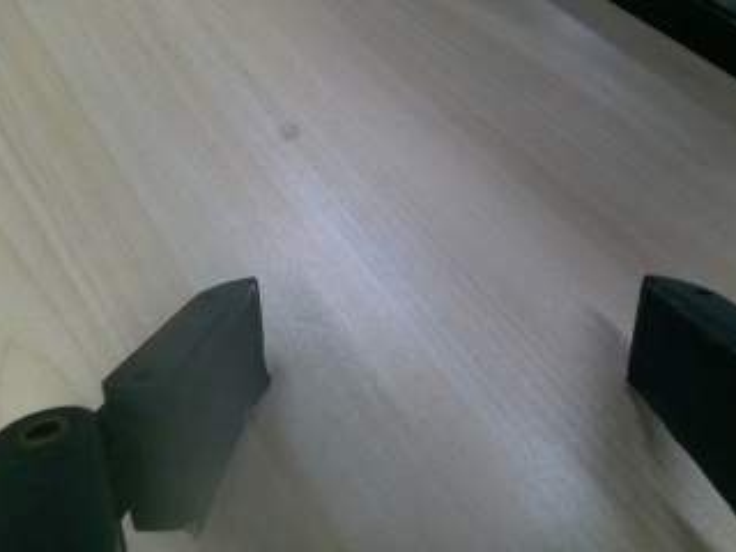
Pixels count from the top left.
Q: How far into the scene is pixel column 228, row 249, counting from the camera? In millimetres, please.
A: Maybe 123mm.
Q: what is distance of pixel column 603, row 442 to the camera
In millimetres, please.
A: I'd say 94mm.
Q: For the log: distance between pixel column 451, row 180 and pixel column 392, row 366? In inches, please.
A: Straight line: 2.1in.
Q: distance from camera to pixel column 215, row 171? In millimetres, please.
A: About 136mm.
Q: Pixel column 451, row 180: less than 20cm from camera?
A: Yes.
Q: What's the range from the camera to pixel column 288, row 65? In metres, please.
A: Roughly 0.155m from the viewpoint.
